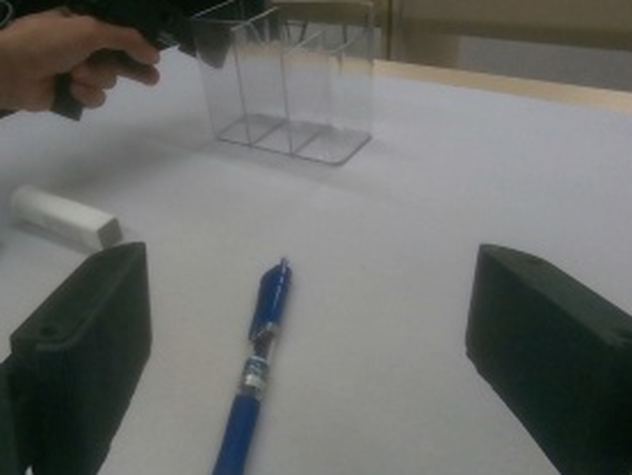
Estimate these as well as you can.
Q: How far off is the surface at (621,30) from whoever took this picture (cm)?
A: 142.4
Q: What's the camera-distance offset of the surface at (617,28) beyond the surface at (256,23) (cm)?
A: 107.7
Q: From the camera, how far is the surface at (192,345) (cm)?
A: 24.1
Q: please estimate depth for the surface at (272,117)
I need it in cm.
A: 38.1
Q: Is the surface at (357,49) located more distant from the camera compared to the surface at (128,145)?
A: No
